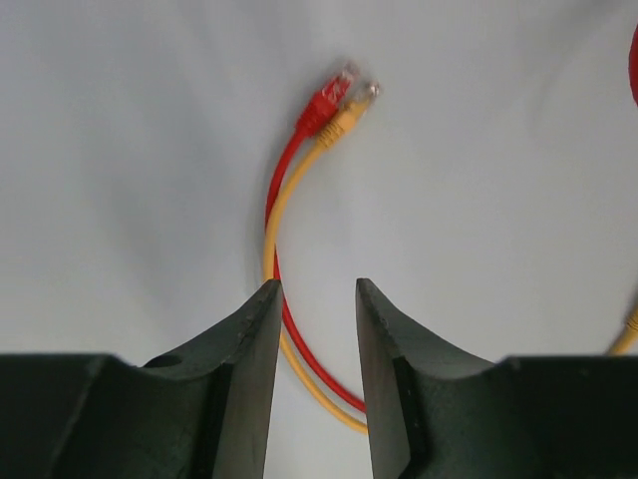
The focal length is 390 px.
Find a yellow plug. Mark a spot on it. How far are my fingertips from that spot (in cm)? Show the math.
Where the fingertips would meet: at (317, 288), depth ≈ 14.9 cm
Yellow plug: at (342, 124), depth ≈ 19.7 cm
Ahead = object depth - fingertip depth = 19.7 - 14.9 = 4.8 cm
Right of the fingertips ≈ 1.2 cm
Down from the fingertips ≈ -7.7 cm
Distance = √(ahead² + right² + down²) = √(4.8² + 1.2² + (-7.7)²) = 9.2 cm
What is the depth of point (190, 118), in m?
0.204
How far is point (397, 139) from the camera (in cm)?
21.2
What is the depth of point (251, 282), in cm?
23.1
